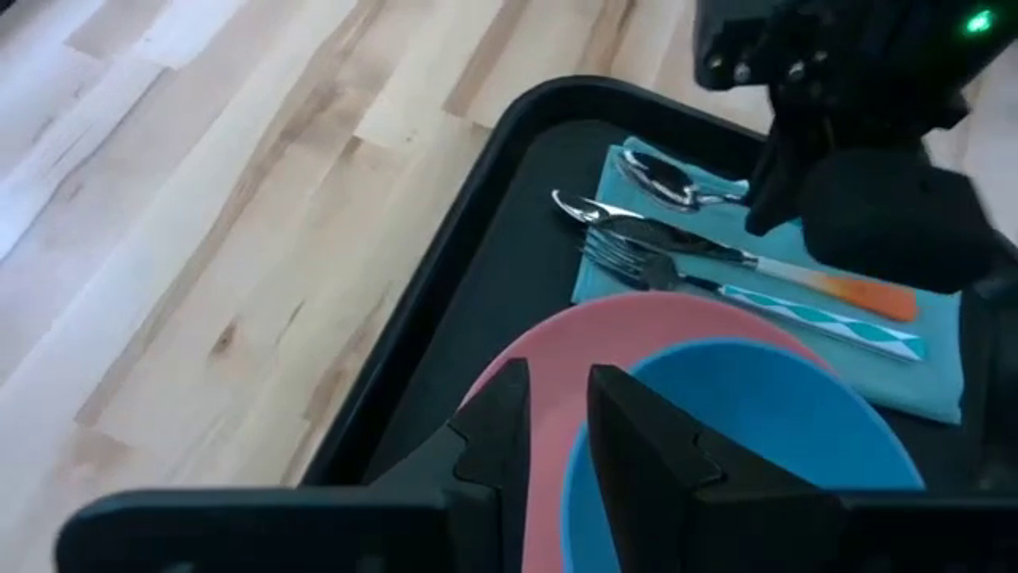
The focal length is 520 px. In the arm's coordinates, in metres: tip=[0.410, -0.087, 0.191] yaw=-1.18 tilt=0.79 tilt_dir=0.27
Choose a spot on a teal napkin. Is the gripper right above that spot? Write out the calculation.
Teal napkin: at (939, 350)
Spot straight below the gripper: (492, 473)
Gap right in the picture ~ 0.265 m
Gap up in the picture ~ 0.069 m
Picture right, in the arm's axes = (cos(yaw), sin(yaw)) = (cos(-1.18), sin(-1.18)) = (0.381, -0.925)
Picture up, in the arm's axes = (-sin(yaw), cos(yaw)) = (0.925, 0.381)
Move = gap right * picture right + gap up * picture up = 0.265 * (0.381, -0.925) + 0.069 * (0.925, 0.381) = (0.165, -0.219) m
Target = tip + move = (0.410, -0.087) + (0.165, -0.219) = (0.575, -0.306) m
Length of the move = sqrt(0.165**2 + (-0.219)**2) = 0.274 m
Lined up (within 0.02 m)? 0.274 >= 0.02, so no
